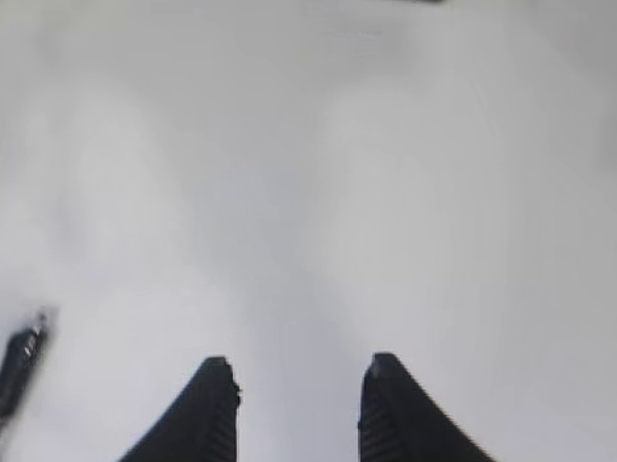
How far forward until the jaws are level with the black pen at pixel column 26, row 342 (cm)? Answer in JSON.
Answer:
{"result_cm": 15.4}
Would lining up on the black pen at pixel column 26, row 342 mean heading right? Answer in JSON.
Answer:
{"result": false}
